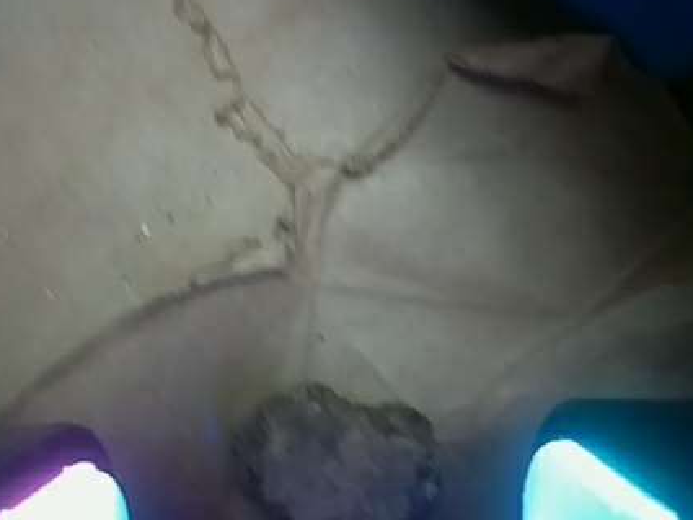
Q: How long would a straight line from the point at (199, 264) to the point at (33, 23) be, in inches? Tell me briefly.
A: About 2.4 inches, straight-line.
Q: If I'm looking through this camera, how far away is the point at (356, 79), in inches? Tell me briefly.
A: That's 4.3 inches.
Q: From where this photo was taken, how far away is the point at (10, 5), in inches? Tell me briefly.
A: Around 4.1 inches.
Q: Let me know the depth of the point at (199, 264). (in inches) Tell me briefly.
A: 4.2 inches from the camera.
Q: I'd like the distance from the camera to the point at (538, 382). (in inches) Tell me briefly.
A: 4.2 inches.
